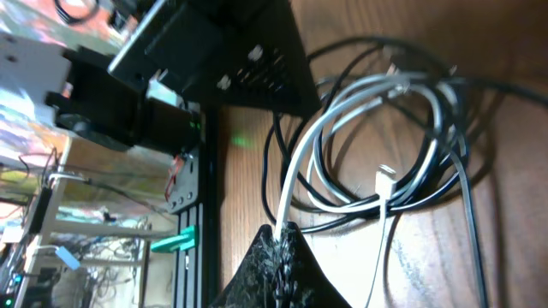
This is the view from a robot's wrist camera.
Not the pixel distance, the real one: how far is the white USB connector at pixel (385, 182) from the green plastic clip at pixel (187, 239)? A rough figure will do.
The distance is about 220 millimetres.
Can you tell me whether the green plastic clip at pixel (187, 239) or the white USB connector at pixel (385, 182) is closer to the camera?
It's the white USB connector.
